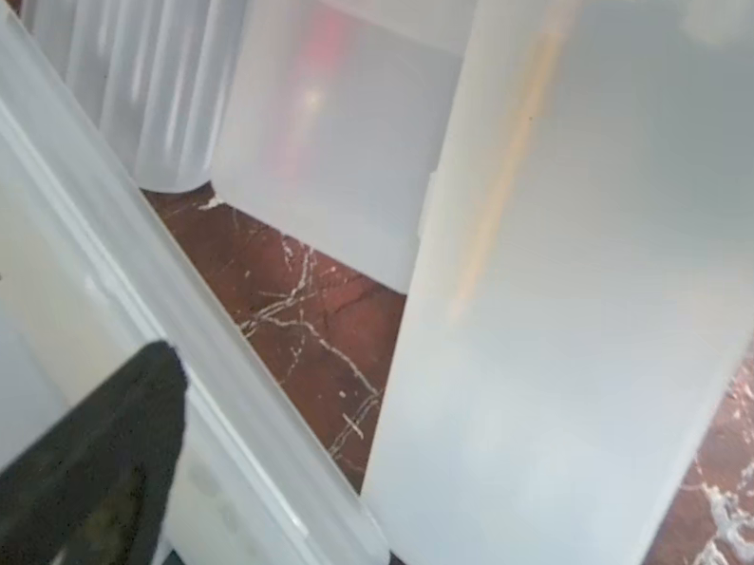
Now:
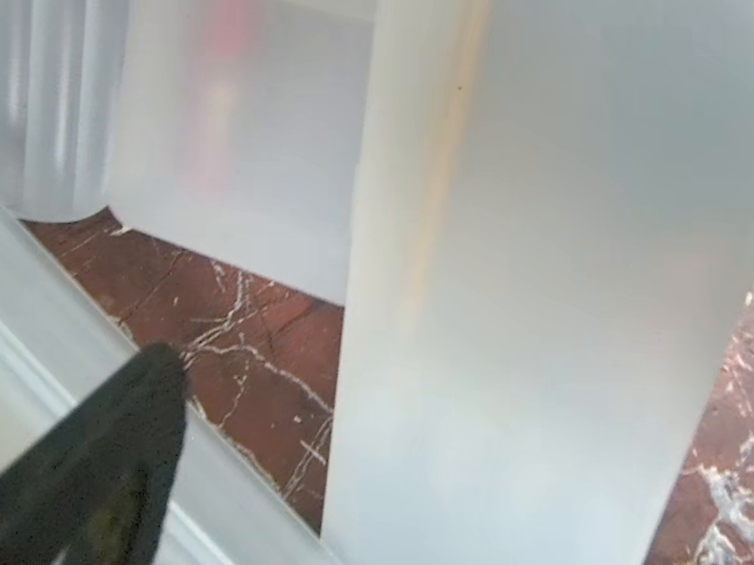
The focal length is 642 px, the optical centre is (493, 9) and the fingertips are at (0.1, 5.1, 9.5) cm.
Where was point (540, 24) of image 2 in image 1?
[602, 73]
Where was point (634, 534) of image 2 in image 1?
[637, 535]
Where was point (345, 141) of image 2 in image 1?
[418, 151]
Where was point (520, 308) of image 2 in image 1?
[558, 314]
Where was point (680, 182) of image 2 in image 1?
[707, 219]
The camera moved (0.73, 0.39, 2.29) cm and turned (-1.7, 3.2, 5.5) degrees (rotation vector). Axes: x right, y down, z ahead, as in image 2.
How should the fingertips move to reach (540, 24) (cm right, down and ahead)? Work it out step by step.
Same point in image 1: (602, 73)
Lens distortion: small
Corrected for the turn = (602, 73) rotated by (1.7, -3.2, -5.5) degrees = (570, 44)
Shift in x = 570 - 540 = 30 px
Pixels from centre = 570 - 493 = 77 px
Depth = (focal length * move right - pixels from centre * move ahead) / shift = (642 * 0.73 - 77 * 2.29) / 30 = (468.66 - 176.33) / 30 = 292.33 / 30 = 9.7 cm
Right of the camera = (x - centre x) * depth / focal length = (540 - 493) * 9.7 / 642 = 0.7 cm
Down from the camera = (y - centre y) * depth / focal length = (24 - 9) * 9.7 / 642 = 0.2 cm
Offset = (right, down, depth) - fingertips = (0.7, 0.2, 9.7) - (0.1, 5.1, 9.5) = (0.6, -4.9, 0.2) cm
Would closing now pinch that exact spot? no
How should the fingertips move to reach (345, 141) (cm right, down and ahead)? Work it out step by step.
Same point in image 1: (418, 151)
Lens distortion: small
Corrected for the turn = (418, 151) rotated by (1.7, -3.2, -5.5) degrees = (395, 140)
Shift in x = 395 - 345 = 50 px
Pixels from centre = 395 - 493 = -98 px
Depth = (focal length * move right - pixels from centre * move ahead) / shift = (642 * 0.73 - (-98) * 2.29) / 50 = (468.66 - (-224.42)) / 50 = 693.08 / 50 = 13.9 cm
Right of the camera ≈ -3.2 cm
Down from the camera ≈ 2.7 cm
Offset = (right, down, depth) - fingertips = (-3.2, 2.7, 13.9) - (0.1, 5.1, 9.5) = (-3.3, -2.4, 4.4) cm
Would closing now pinch that exact spot? no
